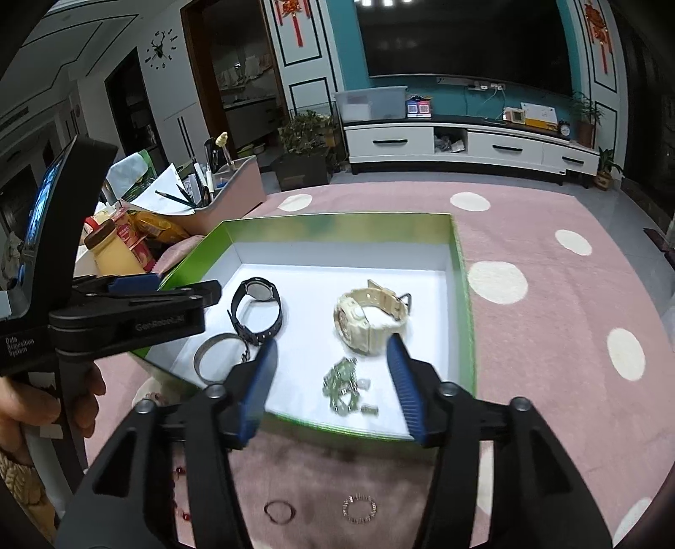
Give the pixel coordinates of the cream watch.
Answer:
[371,317]

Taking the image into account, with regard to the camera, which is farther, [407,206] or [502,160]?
[502,160]

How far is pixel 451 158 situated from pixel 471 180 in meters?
0.210

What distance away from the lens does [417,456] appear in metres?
0.141

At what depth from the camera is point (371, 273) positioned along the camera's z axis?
0.293 m

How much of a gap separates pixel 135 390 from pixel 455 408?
1.039 ft

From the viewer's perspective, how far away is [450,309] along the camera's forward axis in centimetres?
21.1

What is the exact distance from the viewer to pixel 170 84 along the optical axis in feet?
5.830

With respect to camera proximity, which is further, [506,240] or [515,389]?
[506,240]

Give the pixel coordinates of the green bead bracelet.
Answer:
(344,387)

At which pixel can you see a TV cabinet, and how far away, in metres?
(464, 144), 1.467 metres

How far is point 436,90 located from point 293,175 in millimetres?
1273

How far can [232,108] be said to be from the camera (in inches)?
98.39

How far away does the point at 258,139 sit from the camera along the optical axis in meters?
3.174

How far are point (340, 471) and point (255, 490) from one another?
0.066 meters

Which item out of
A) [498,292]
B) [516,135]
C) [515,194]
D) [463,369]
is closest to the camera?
[463,369]

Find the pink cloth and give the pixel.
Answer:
[549,338]

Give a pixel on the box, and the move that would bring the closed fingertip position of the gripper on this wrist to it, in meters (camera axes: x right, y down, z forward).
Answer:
(338,226), offset (0.003, -0.087, 0.145)

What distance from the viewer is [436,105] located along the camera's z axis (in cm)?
155.2

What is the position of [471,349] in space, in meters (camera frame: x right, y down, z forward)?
(0.074, 0.041, 0.123)

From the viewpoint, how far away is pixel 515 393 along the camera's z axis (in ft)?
0.506

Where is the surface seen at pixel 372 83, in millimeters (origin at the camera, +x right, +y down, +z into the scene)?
(289, -1440, 1566)

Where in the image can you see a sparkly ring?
(360, 509)
